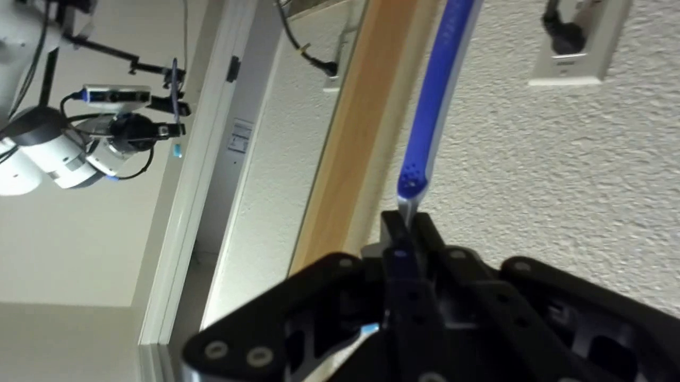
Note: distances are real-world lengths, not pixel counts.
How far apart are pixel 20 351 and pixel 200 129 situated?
151.2 cm

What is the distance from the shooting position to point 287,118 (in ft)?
2.930

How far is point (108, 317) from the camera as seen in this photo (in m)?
2.414

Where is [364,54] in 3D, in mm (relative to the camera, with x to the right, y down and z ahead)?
(29, -169, 473)

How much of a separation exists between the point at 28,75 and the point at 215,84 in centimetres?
78.1

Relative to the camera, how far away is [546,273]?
11.7 cm

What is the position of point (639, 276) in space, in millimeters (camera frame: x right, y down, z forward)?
(221, 61, 288)

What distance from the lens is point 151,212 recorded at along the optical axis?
2405 millimetres

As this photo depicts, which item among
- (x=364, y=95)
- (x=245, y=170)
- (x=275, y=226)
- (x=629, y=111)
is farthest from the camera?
(x=245, y=170)

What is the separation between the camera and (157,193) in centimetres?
238.3

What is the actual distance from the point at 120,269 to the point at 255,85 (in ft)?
4.770

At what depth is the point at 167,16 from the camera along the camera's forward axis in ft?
5.992

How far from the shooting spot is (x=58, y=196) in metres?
2.221

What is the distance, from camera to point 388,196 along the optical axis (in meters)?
0.529

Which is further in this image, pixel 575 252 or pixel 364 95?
pixel 364 95

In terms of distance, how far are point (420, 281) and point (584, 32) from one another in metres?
0.356

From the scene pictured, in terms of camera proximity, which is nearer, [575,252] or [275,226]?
[575,252]
